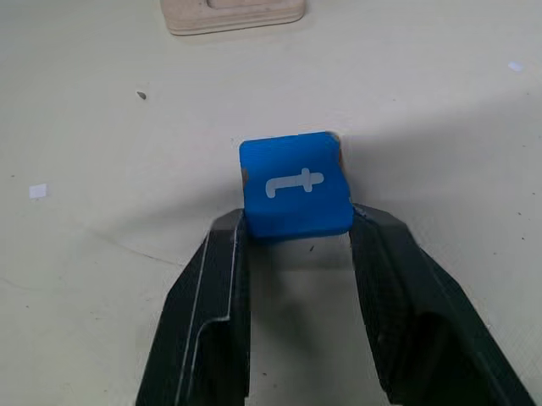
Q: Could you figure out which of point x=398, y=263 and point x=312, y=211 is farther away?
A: Point x=312, y=211.
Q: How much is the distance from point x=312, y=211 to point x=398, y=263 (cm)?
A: 3.1 centimetres.
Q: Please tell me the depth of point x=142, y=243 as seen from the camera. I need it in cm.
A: 10.4 centimetres.
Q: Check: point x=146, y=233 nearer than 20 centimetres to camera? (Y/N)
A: Y.
